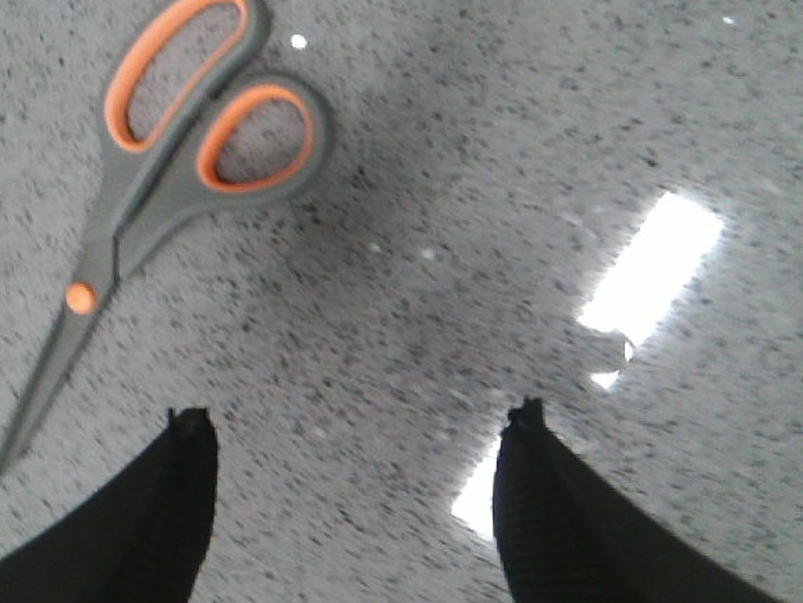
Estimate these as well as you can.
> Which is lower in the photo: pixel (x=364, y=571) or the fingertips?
pixel (x=364, y=571)
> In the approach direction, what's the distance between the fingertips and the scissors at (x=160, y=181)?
roughly 13.6 centimeters
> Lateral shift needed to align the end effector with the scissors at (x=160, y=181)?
6.6 centimeters to the left
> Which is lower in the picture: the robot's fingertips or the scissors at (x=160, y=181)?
the robot's fingertips
